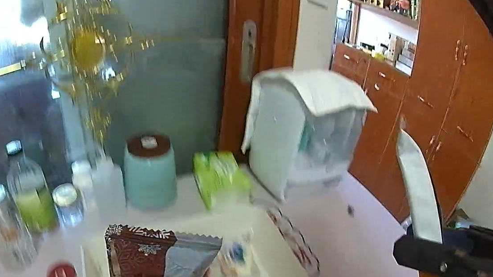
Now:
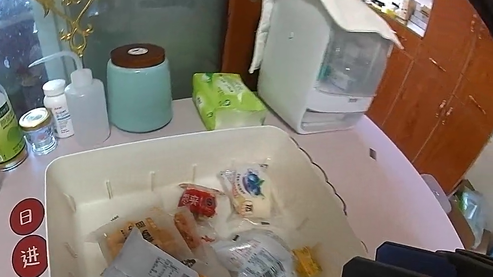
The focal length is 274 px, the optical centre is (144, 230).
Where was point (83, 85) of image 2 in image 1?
[107, 175]
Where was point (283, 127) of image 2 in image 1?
[267, 200]
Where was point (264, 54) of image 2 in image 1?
[253, 135]
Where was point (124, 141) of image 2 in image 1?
[138, 219]
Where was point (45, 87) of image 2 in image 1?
[74, 168]
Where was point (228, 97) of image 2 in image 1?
[221, 179]
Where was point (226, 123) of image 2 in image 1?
[220, 200]
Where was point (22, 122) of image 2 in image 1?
[55, 198]
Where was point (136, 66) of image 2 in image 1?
[148, 156]
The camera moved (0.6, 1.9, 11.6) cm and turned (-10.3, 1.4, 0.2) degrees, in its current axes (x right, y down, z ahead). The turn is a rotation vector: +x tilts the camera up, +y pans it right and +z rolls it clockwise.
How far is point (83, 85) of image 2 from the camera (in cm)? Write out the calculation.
Same point in image 1: (107, 175)
Lens distortion: too large to triangulate
Depth ≈ 35.8 cm
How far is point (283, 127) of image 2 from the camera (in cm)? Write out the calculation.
Same point in image 1: (267, 200)
Lens distortion: too large to triangulate
Depth ≈ 46.7 cm
